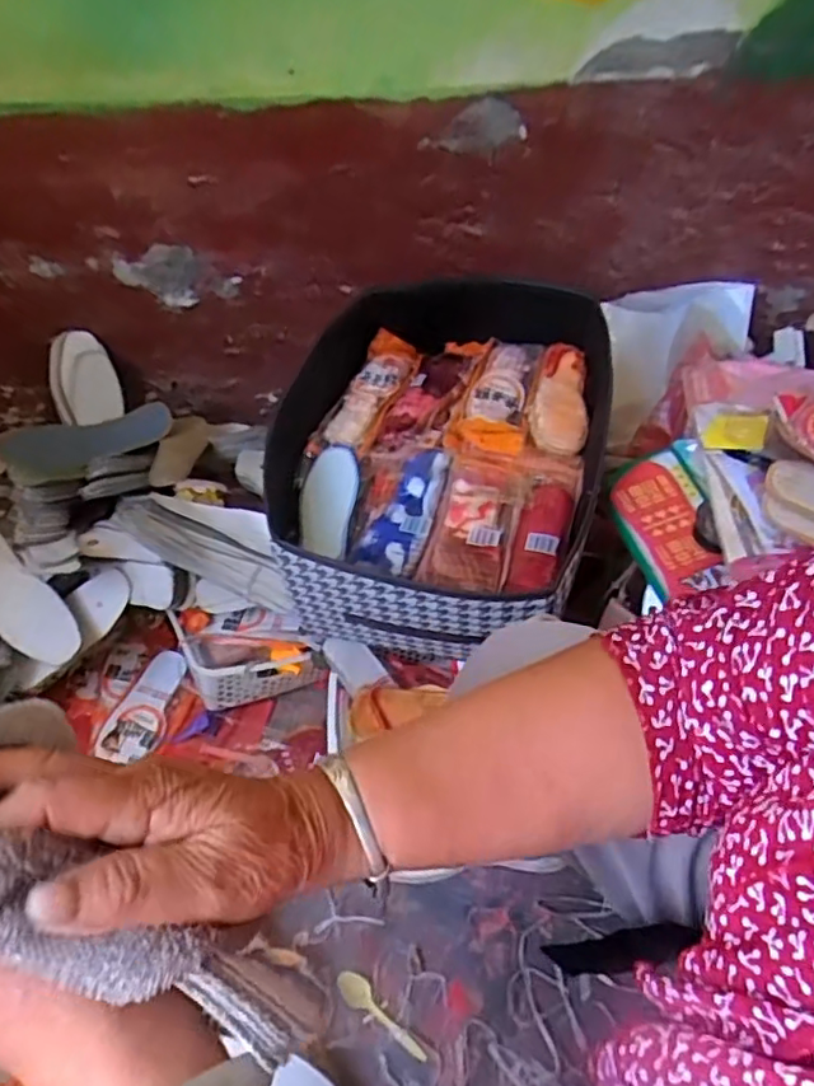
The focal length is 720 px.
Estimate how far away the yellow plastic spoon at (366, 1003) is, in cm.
69.9
